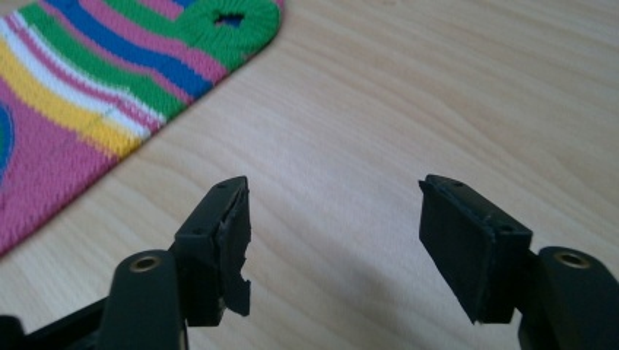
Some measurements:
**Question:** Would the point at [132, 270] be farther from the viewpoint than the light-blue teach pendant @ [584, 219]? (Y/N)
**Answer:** I don't see a light-blue teach pendant.

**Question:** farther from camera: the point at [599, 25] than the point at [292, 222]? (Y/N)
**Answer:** Y

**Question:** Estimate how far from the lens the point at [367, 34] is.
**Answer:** ~21.0cm

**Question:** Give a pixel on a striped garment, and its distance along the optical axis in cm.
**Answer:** [95, 88], 18.6cm

